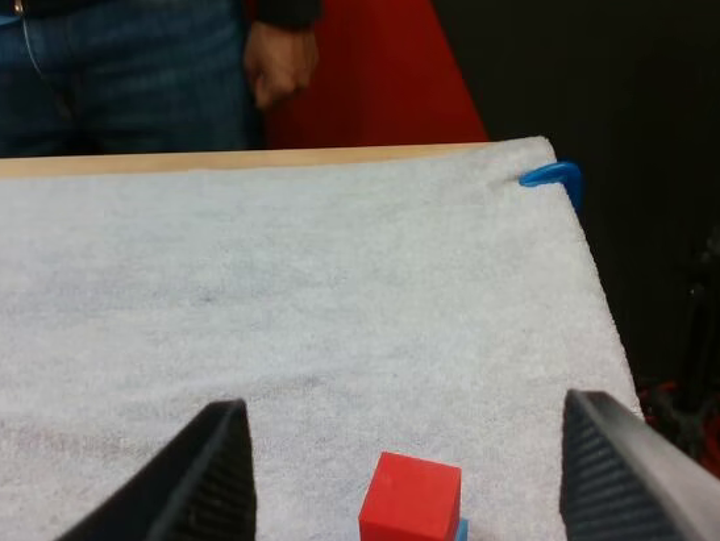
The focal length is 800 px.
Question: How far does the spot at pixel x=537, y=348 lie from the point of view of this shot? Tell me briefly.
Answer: Its depth is about 0.55 m.

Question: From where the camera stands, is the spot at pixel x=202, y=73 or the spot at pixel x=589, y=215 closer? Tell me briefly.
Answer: The spot at pixel x=202, y=73.

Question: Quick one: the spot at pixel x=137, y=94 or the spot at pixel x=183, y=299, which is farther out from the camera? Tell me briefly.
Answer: The spot at pixel x=137, y=94 is the farther one.

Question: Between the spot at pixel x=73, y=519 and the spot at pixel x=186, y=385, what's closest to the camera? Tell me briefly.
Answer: It looks like the spot at pixel x=73, y=519 is nearer.

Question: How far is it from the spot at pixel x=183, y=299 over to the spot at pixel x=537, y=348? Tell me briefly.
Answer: They're about 0.27 m apart.

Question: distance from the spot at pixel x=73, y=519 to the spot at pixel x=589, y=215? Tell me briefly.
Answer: I get 0.87 m.

